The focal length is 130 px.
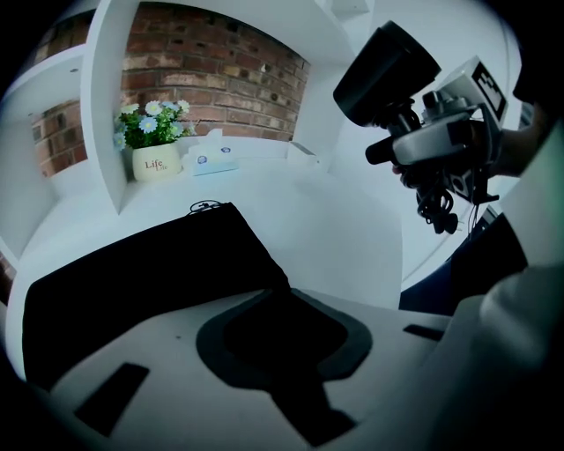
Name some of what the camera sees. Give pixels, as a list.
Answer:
- cloth bag (133, 274)

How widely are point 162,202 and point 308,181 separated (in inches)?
14.98

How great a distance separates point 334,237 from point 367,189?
0.425 m

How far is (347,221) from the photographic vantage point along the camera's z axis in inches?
10.71

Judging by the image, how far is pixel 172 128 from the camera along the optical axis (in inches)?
8.15

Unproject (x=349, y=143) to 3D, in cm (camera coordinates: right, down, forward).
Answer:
(28.4, -33.8, 47.7)

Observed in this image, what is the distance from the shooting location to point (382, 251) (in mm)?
214

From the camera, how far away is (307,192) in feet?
1.109

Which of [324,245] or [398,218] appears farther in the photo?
[398,218]

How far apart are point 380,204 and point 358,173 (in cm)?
16.7

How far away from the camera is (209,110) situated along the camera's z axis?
35.2 cm

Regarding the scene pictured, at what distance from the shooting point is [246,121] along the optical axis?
47.6cm

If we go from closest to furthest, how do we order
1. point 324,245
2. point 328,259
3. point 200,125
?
point 328,259
point 324,245
point 200,125

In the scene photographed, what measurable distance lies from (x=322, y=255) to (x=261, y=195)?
0.567 feet

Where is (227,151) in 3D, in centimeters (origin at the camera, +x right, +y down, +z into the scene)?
(-14.5, -19.1, 31.8)

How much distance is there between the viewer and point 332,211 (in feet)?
0.944

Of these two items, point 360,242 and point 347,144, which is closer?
point 360,242

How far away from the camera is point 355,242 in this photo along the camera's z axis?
21.8 cm
